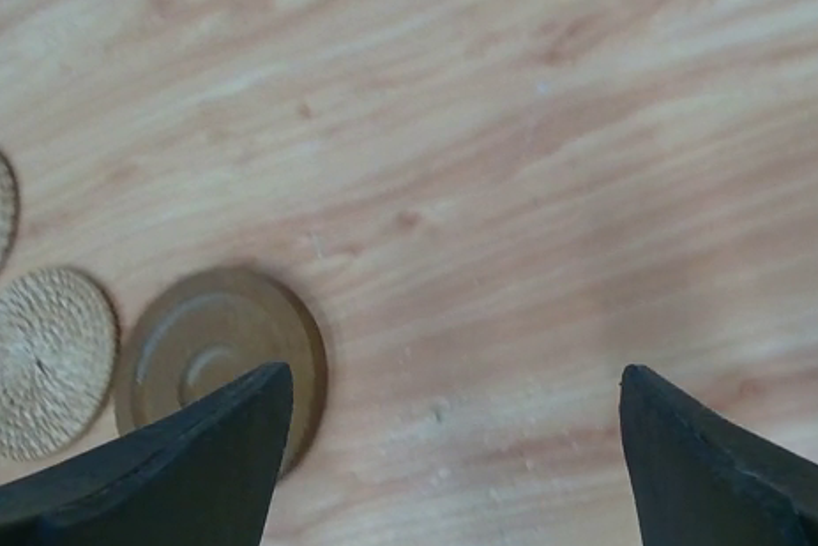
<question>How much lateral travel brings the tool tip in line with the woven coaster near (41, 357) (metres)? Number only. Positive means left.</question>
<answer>0.222</answer>
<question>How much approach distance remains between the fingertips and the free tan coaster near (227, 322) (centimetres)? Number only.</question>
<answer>11.5</answer>
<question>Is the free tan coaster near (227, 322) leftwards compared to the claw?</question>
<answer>Yep</answer>
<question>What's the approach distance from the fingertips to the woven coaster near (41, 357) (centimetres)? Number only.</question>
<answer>12.1</answer>
